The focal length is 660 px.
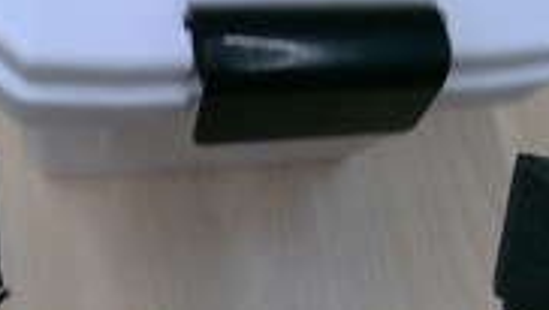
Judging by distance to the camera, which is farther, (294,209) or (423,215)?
(423,215)

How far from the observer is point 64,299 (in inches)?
10.59

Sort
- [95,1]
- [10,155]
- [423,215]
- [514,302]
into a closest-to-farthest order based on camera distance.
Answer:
1. [514,302]
2. [95,1]
3. [10,155]
4. [423,215]

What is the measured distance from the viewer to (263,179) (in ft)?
1.020

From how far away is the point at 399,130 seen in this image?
195mm

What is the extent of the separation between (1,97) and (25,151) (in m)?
0.131

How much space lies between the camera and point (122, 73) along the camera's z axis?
0.502 ft

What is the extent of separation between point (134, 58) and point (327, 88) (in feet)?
0.164

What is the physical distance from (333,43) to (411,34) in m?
0.022

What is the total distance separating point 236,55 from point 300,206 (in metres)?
0.162

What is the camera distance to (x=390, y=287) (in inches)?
12.49

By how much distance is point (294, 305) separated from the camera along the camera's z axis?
0.300 m

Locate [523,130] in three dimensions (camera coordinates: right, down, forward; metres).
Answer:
(0.128, -0.013, 0.364)

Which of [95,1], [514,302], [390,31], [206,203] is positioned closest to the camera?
[514,302]

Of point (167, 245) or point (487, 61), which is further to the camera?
point (167, 245)

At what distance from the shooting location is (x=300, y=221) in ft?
1.021

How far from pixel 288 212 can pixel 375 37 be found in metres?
0.151

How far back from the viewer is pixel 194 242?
0.961 feet

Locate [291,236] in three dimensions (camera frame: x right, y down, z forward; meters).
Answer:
(0.006, 0.037, 0.308)

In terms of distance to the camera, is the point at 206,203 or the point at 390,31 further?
the point at 206,203

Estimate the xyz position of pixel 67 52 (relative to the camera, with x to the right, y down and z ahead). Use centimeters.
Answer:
(-4.8, -2.4, 14.7)

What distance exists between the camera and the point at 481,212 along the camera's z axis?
34.3 cm

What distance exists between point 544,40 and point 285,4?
0.248ft
